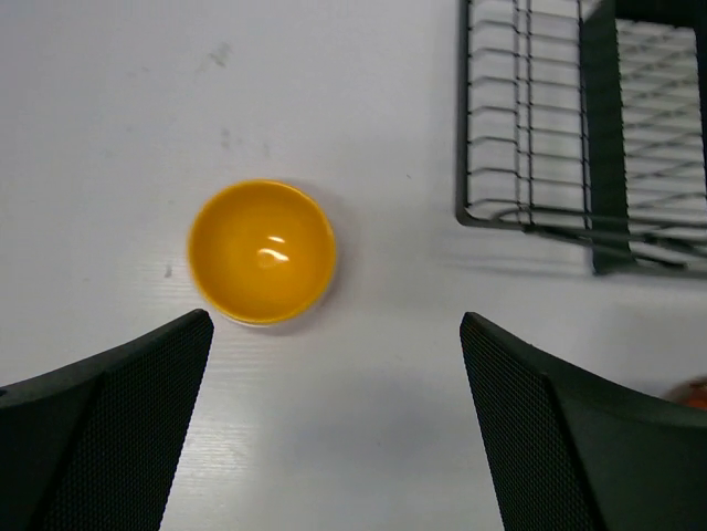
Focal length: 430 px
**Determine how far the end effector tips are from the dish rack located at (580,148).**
41.3 centimeters.

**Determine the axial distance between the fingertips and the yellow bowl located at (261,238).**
16.5 centimeters.

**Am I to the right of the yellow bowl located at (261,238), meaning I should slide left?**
Yes.

